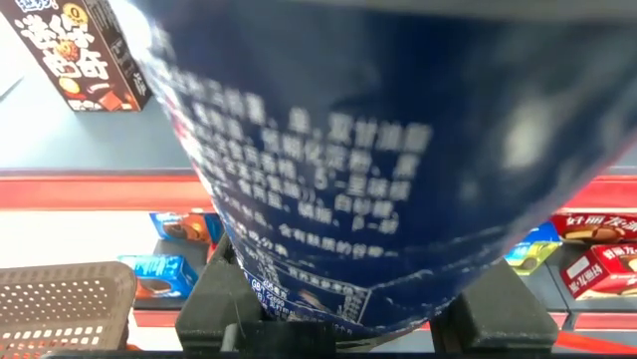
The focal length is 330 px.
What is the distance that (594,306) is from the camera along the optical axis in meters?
0.624

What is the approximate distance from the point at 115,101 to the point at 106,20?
87 millimetres

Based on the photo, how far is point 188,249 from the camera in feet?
2.286

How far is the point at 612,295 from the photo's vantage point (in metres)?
0.623

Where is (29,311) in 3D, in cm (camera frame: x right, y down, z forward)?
(-28.4, 12.7, 32.6)

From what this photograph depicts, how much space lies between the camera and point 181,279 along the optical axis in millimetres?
601

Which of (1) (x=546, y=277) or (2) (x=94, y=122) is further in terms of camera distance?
(1) (x=546, y=277)

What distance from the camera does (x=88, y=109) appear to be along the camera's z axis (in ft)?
1.268

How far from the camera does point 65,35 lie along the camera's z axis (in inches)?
12.57

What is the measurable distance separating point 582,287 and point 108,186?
779 mm

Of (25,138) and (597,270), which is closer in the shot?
(25,138)

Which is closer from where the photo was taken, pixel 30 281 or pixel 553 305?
pixel 30 281

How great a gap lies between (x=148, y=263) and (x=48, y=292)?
0.280 metres

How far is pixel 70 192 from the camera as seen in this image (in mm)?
325

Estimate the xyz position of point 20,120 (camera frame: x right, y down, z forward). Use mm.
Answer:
(-334, -71, 372)

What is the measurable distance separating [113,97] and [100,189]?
11.6cm

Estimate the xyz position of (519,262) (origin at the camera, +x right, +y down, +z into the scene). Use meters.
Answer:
(0.387, 0.152, 0.625)

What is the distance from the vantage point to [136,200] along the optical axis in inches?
12.88

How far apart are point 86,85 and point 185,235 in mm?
403

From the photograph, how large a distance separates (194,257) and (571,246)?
2.570ft

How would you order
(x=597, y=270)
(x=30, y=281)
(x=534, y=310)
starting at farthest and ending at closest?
(x=597, y=270)
(x=30, y=281)
(x=534, y=310)

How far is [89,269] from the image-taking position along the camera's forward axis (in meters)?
0.309

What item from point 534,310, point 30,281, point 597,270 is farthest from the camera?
point 597,270
